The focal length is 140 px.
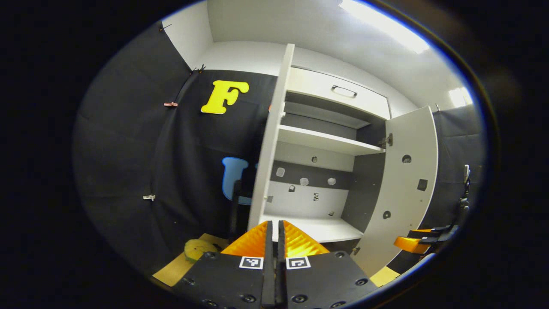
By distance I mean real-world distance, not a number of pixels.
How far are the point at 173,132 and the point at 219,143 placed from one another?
12.81 inches

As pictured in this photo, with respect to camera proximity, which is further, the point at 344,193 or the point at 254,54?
the point at 254,54

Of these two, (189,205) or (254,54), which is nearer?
(189,205)

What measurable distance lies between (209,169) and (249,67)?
31.00 inches

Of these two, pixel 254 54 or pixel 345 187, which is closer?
pixel 345 187

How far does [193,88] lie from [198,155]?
0.52 m

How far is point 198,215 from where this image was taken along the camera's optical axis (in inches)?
24.47

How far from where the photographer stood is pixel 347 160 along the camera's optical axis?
62.9cm

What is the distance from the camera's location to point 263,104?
68.7cm

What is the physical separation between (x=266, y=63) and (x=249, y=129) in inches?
23.62

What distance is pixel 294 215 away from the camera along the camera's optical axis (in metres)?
0.60

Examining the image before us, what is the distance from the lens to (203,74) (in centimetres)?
69.9

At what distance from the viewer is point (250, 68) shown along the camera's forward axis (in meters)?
0.74

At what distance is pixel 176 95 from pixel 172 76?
26.4cm

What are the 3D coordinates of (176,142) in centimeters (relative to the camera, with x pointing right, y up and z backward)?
(-56.1, 9.3, -64.6)

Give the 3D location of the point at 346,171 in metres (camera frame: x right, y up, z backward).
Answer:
(0.369, -0.086, -0.623)

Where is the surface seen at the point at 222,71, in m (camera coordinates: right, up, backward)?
(-0.342, 0.646, -0.713)

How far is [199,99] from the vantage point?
679mm

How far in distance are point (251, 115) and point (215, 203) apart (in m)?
0.56

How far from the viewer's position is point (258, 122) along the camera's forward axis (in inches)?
26.59

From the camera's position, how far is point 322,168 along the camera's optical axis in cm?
62.8
